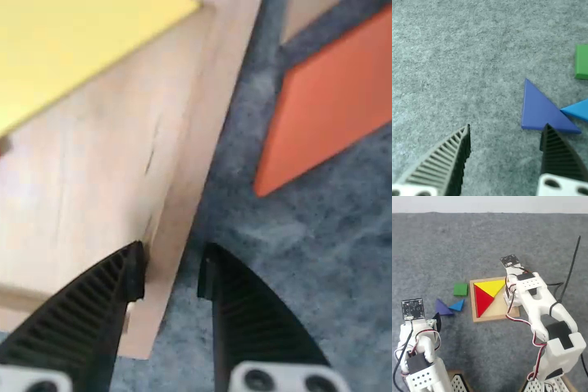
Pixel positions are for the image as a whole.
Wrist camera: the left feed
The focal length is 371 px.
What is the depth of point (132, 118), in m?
0.11
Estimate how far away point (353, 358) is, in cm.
14.0
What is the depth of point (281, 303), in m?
0.10
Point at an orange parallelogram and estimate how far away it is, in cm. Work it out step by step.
Position in the image: (346, 98)
Opposite edges: (314, 54), (364, 134)
Span in pixels = sqrt((364 - 314)^2 + (134 - 54)^2) = 94 px
True span ≈ 2.6 cm
Distance = focal length * true span / span in pixels = 371 * 2.6 / 94 = 10.3 cm
